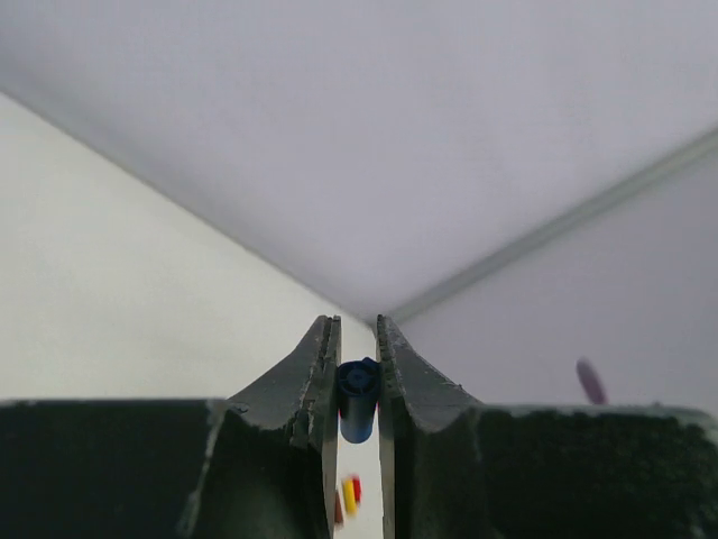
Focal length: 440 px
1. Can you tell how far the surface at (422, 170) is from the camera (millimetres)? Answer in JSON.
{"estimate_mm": 700}
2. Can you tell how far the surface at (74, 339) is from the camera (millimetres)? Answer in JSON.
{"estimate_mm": 353}
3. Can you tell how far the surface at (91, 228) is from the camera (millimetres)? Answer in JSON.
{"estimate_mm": 433}
